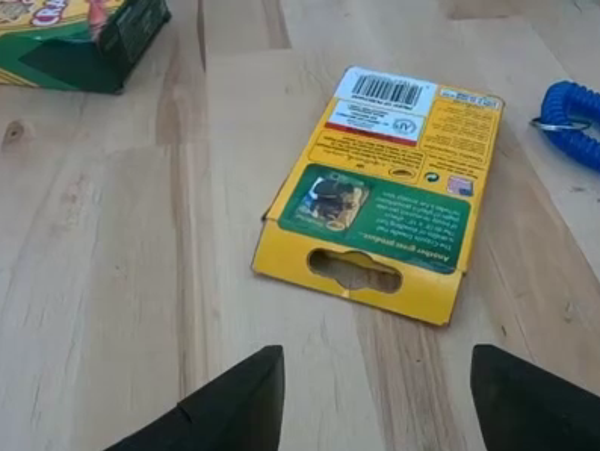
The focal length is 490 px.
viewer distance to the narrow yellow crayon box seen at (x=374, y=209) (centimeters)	17
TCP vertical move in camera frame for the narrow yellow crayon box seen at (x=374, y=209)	up
